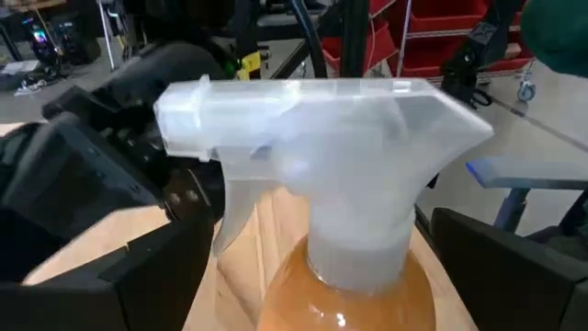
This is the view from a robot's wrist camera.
Is the surface at (279, 154) in front of the surface at (23, 253), as seen from the camera? -> yes
Find the distance between the surface at (459, 305) and the camera. Tell me briefly. -> Close to 11.7 inches.
what is distance of the surface at (170, 313) to the camera
Answer in a sentence. -> The depth is 3.1 inches.
Judging from the image, how far is the surface at (66, 49) from the surface at (157, 246)? Tell me briefly. -> ~182.6 inches
Tell me: the surface at (66, 49) or the surface at (288, 197), which is nearer the camera? Answer in a sentence. -> The surface at (288, 197) is closest.
distance the surface at (23, 253) and the surface at (288, 197)
Tell me briefly. -> Close to 13.2 inches.
